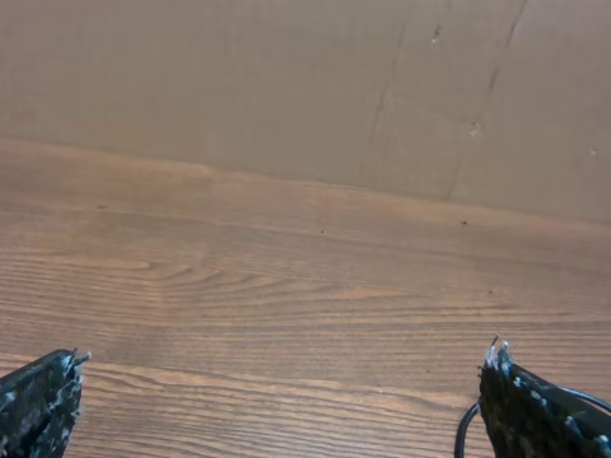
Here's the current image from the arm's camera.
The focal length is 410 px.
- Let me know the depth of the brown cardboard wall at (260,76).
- about 0.552 m
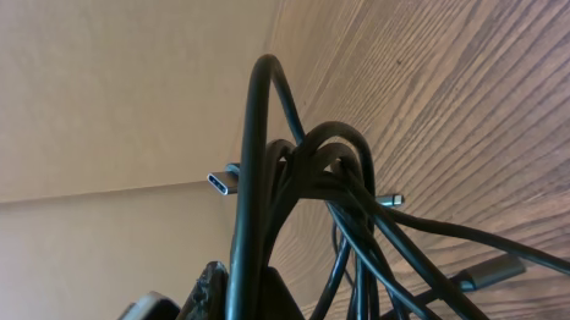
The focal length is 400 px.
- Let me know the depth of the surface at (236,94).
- about 0.726 m
